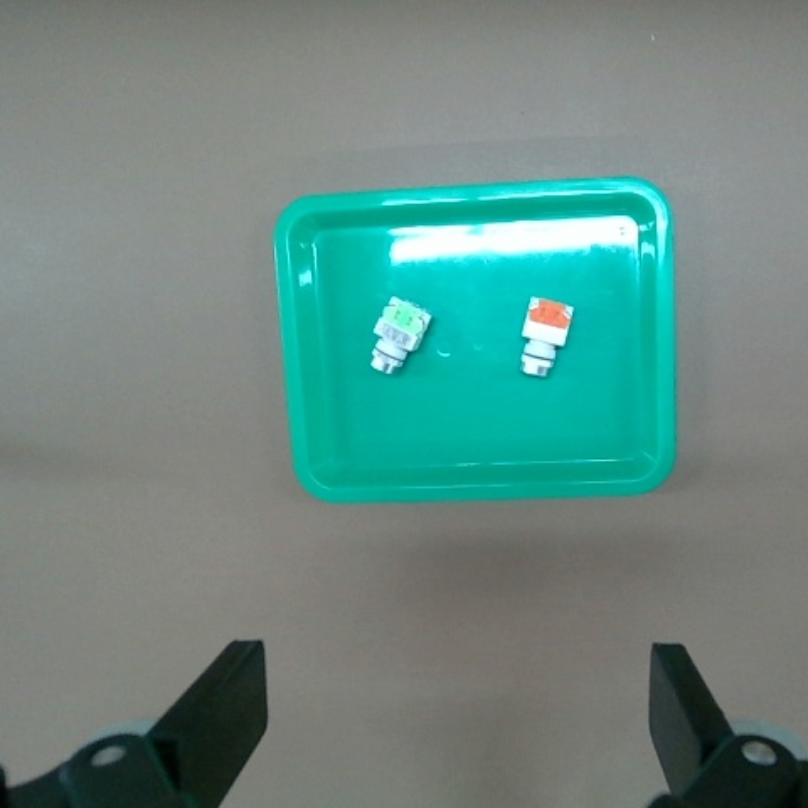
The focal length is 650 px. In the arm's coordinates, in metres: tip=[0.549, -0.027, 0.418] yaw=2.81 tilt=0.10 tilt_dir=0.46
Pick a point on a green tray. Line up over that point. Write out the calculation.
Green tray: at (453, 428)
Where the gripper would land: (524, 405)
Offset right in the picture ≈ -0.064 m
Offset up in the picture ≈ -0.021 m
Picture right, in the arm's axes = (cos(yaw), sin(yaw)) = (cos(2.81), sin(2.81)) = (-0.946, 0.326)
Picture up, in the arm's axes = (-sin(yaw), cos(yaw)) = (-0.326, -0.946)
Move = offset right × picture right + offset up × picture up = -0.064 × (-0.946, 0.326) + (-0.021) × (-0.326, -0.946) = (0.067, -0.001) m
Goal = tip + move = (0.549, -0.027) + (0.067, -0.001) = (0.616, -0.028) m
Distance to move = √(0.067² + (-0.001)²) = 0.067 m
Lined up already (within 0.02 m)? 0.067 ≥ 0.02, so no
